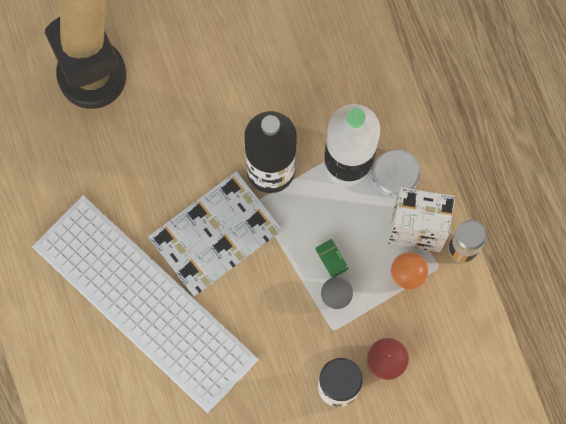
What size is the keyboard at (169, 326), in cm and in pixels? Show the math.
Real size: about 43.2 cm
Edges: (58, 221), (233, 386)
Apparent size = sqrt((233 - 58)^2 + (386 - 221)^2) = 241 px
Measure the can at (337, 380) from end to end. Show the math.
Real size: about 7.2 cm
Edges: (320, 372), (358, 391)
Apparent size = sqrt((358 - 320)^2 + (391 - 372)^2) = 42 px
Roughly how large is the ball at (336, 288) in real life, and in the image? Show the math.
Real size: about 5.4 cm
Edges: (336, 277), (336, 308)
Apparent size = 308 - 277 = 31 px
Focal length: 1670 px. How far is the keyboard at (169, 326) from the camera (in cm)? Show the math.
Depth = focal length * real size / apparent size = 1670 * 43.2 / 241 = 299.4 cm
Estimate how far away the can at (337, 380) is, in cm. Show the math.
Depth = focal length * real size / apparent size = 1670 * 7.2 / 42 = 286.3 cm
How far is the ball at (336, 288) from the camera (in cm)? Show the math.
Depth = focal length * real size / apparent size = 1670 * 5.4 / 31 = 290.9 cm
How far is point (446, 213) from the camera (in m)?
2.839
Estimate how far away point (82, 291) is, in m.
2.955
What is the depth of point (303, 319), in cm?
296.1
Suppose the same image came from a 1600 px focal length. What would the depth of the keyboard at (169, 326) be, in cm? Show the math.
Depth = focal length * real size / apparent size = 1600 * 43.2 / 241 = 286.8 cm
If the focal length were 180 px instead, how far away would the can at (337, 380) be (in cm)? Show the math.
Depth = focal length * real size / apparent size = 180 * 7.2 / 42 = 30.9 cm
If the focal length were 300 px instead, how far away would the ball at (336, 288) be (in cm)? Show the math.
Depth = focal length * real size / apparent size = 300 * 5.4 / 31 = 52.3 cm
